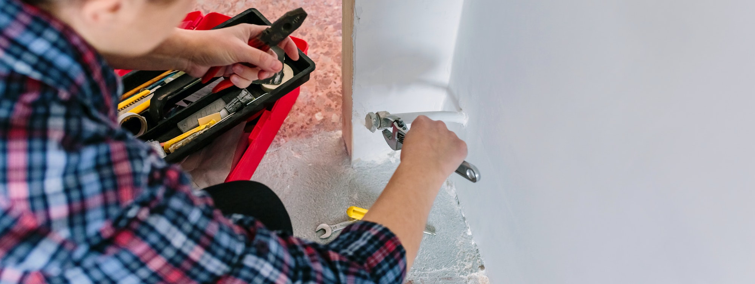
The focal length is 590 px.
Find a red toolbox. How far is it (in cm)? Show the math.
Pixel: (263, 116)
Opposite edges: (213, 13), (263, 155)
Apparent size = √((263 − 213)² + (155 − 13)²) = 151 px
Real size ≈ 30.5 cm
Depth = focal length × real size ÷ apparent size = 590 × 30.5 ÷ 151 = 119.2 cm
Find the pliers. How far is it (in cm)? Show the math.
Pixel: (264, 42)
Opposite edges: (202, 83), (303, 10)
Apparent size = √((303 − 202)² + (83 − 10)²) = 125 px
Real size ≈ 19.9 cm
Depth = focal length × real size ÷ apparent size = 590 × 19.9 ÷ 125 = 93.9 cm
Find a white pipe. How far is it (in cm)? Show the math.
Pixel: (435, 116)
Opposite edges: (391, 113), (466, 117)
Apparent size = √((466 − 391)² + (117 − 113)²) = 75 px
Real size ≈ 15.3 cm
Depth = focal length × real size ÷ apparent size = 590 × 15.3 ÷ 75 = 120.4 cm
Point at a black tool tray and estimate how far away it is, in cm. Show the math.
Pixel: (187, 89)
Opposite edges: (139, 136), (308, 57)
Apparent size = √((308 − 139)² + (136 − 57)²) = 187 px
Real size ≈ 35.4 cm
Depth = focal length × real size ÷ apparent size = 590 × 35.4 ÷ 187 = 111.7 cm
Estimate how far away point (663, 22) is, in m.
0.67
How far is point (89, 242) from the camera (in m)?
0.57
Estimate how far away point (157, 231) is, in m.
0.59
